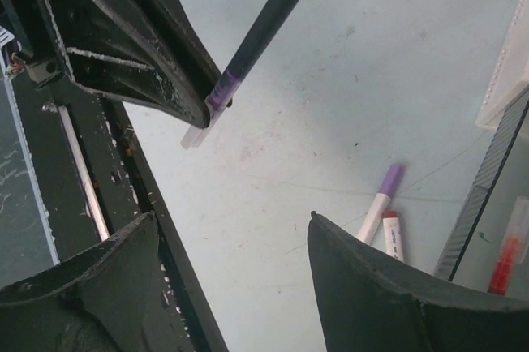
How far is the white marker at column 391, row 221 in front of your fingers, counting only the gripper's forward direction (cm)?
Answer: 8.4 cm.
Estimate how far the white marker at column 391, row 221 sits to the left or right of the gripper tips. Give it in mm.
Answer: 139 mm to the right.
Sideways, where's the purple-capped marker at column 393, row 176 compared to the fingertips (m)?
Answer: 0.147 m to the right.
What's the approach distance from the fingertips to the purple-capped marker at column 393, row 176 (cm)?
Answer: 12.3 cm.
